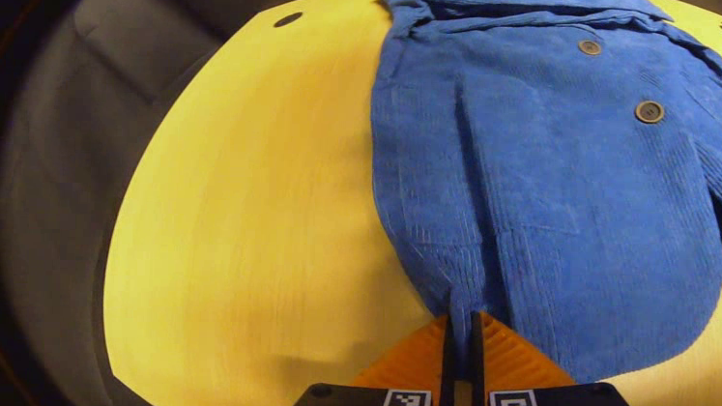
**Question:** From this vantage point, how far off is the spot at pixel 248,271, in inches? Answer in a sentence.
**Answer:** It's roughly 8.2 inches from the lens.

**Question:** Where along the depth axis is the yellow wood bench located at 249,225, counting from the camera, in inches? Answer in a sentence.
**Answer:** The camera is 9.1 inches from the yellow wood bench located at 249,225.

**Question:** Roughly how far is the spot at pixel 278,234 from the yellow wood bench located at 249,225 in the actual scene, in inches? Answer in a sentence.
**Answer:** My estimate is 1.3 inches.

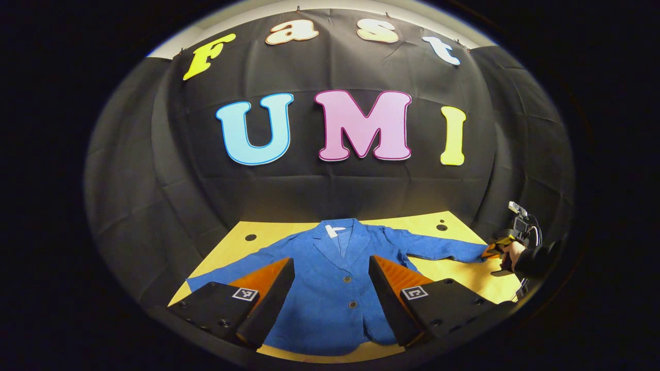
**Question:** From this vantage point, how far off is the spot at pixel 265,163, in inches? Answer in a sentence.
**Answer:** It's roughly 22.0 inches from the lens.

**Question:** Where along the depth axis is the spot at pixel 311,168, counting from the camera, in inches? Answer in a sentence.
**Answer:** The camera is 22.5 inches from the spot at pixel 311,168.

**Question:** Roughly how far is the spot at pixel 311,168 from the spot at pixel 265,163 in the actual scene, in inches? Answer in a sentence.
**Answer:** My estimate is 6.7 inches.

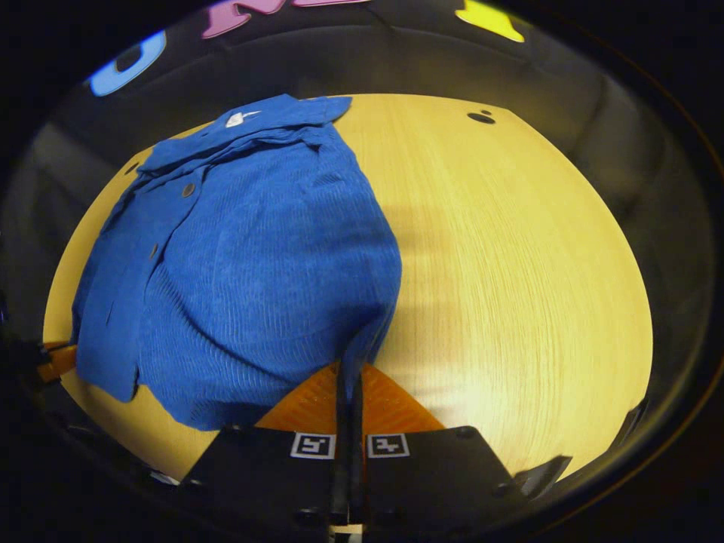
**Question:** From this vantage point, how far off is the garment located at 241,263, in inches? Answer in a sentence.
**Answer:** It's roughly 6.7 inches from the lens.

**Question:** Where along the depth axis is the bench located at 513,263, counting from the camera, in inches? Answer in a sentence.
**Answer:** The camera is 6.8 inches from the bench located at 513,263.

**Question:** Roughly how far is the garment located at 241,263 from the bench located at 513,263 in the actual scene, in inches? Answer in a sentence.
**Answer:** My estimate is 8.6 inches.

